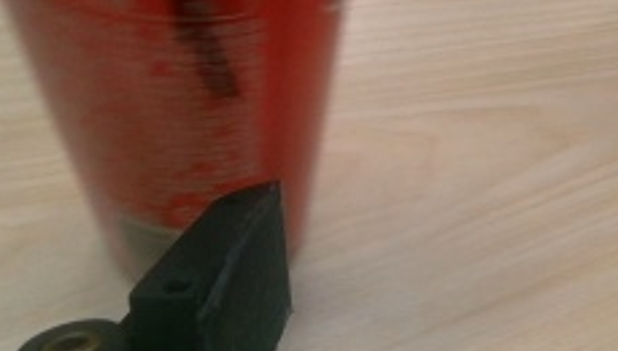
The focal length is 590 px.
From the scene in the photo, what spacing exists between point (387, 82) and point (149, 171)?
13.9 cm

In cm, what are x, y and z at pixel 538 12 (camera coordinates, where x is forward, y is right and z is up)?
(28.4, 11.7, 8.4)

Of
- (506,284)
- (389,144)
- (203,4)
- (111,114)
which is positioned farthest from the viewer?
(389,144)

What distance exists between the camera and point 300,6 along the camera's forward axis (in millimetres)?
106

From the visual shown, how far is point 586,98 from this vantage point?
9.88 inches

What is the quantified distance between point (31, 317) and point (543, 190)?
0.580 ft

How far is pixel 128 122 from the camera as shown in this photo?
0.12 m

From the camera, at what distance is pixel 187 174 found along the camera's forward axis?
127 mm

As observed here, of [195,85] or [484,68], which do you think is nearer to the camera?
[195,85]

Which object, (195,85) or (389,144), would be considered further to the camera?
(389,144)

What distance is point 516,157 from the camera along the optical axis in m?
0.23

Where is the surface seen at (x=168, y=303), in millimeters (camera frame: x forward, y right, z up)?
(72, -16, -15)

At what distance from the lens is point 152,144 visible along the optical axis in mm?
123

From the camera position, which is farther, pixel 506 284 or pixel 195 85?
pixel 506 284

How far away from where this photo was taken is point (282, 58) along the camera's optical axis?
0.11 m

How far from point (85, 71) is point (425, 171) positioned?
137 mm

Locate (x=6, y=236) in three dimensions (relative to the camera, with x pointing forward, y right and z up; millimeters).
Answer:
(195, -90, -19)

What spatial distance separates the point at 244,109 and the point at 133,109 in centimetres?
2.0

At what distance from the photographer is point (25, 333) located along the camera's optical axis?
178mm

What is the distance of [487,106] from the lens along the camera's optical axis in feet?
0.80

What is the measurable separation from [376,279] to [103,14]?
0.12 meters

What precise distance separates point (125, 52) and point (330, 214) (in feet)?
0.37

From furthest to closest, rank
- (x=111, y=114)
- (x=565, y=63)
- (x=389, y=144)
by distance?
1. (x=565, y=63)
2. (x=389, y=144)
3. (x=111, y=114)
